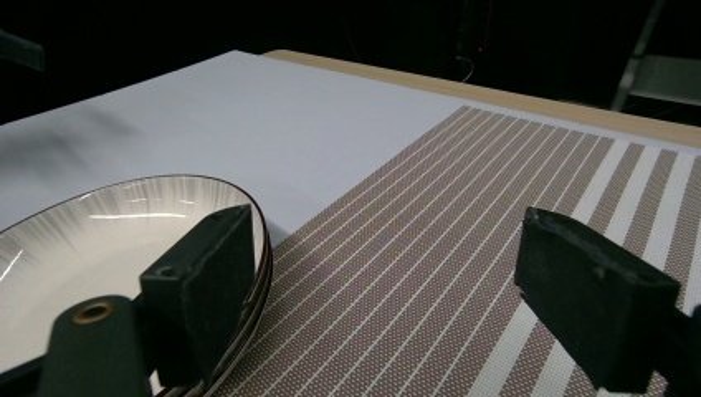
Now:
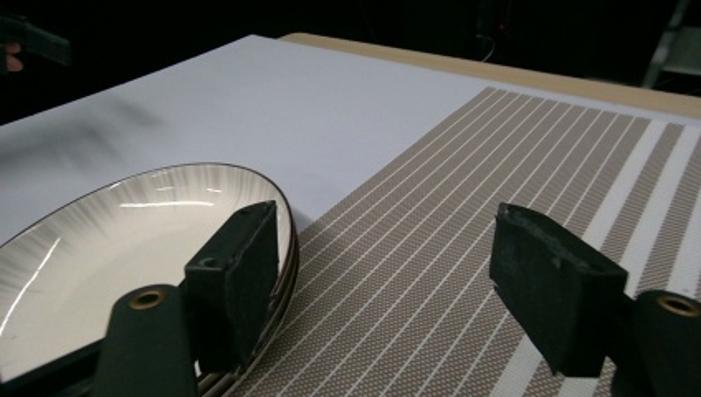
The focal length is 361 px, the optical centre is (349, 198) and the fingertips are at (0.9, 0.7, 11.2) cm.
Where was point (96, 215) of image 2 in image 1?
[64, 227]
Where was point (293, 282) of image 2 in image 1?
[265, 294]
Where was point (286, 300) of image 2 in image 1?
[258, 311]
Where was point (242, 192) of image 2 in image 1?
[217, 204]
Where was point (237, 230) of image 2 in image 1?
[203, 236]
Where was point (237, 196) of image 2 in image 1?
[212, 207]
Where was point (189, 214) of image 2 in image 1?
[162, 226]
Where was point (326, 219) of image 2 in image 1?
[303, 232]
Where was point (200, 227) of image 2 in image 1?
[174, 239]
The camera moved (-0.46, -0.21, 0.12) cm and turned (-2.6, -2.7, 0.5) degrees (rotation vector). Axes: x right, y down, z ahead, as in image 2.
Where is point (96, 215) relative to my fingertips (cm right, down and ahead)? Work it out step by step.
Match in image 1: (64, 227)
Lens distortion: small
Corrected for the turn = (64, 227) rotated by (2.6, 2.7, -0.5) degrees = (92, 212)
Shift in x = 92 − 96 = -4 px, too small to triangulate
Depth ≈ 24.2 cm
Right of the camera ≈ -17.2 cm
Down from the camera ≈ 1.2 cm
Offset = (right, down, depth) − fingertips = (-17.2, 1.2, 24.2) − (0.9, 0.7, 11.2) = (-18.1, 0.5, 13.0) cm
If I closed now, would that point be between the fingertips? no
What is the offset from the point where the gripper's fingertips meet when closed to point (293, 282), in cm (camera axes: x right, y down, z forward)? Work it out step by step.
Match in image 1: (265, 294)
Lens distortion: small
Corrected for the turn = (265, 294) rotated by (2.6, 2.7, -0.5) degrees = (284, 276)
Shift in x = 284 − 293 = -9 px, too small to triangulate
Depth ≈ 18.1 cm
Right of the camera = (x − centre x) × depth ÷ focal length = (293 − 349) × 18.1 ÷ 361 = -2.8 cm
Down from the camera = (y − centre y) × depth ÷ focal length = (282 − 198) × 18.1 ÷ 361 = 4.2 cm
Offset = (right, down, depth) − fingertips = (-2.8, 4.2, 18.1) − (0.9, 0.7, 11.2) = (-3.7, 3.5, 6.9) cm
If I closed now, would that point be between the fingertips? no
